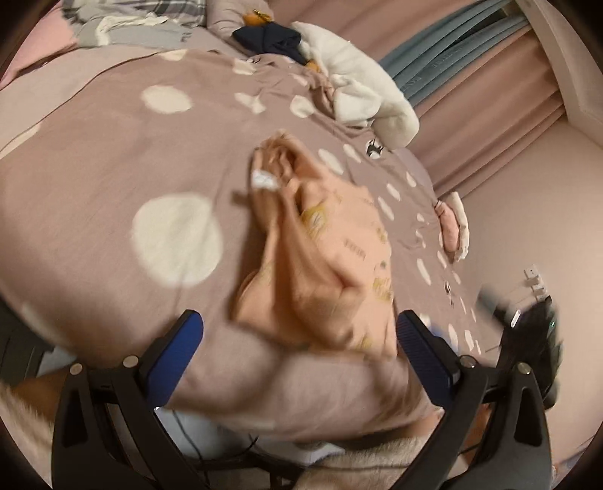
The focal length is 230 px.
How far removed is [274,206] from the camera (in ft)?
0.551

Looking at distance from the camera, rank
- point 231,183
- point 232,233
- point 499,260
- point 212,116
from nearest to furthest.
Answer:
point 232,233 < point 231,183 < point 212,116 < point 499,260

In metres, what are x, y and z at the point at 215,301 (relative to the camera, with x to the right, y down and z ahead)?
(-0.054, 0.034, 0.133)

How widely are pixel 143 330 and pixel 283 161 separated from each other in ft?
0.592

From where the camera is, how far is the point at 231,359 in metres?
0.125

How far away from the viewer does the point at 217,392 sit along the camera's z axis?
0.114 metres

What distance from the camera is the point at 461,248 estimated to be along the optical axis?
0.797 m

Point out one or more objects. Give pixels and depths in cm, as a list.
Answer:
- dotted bedspread (113, 170): 11.4 cm

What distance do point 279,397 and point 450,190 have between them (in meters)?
1.969

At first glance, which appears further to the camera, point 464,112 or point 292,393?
point 464,112

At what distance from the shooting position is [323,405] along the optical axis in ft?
0.495

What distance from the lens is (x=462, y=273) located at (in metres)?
0.937

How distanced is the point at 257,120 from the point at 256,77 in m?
0.226

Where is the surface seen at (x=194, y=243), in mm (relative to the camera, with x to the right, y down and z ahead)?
(-70, -2, 139)

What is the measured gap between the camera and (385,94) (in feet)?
1.950

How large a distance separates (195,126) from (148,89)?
0.285 ft

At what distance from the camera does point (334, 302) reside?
0.444 feet

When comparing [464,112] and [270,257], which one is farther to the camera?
[464,112]
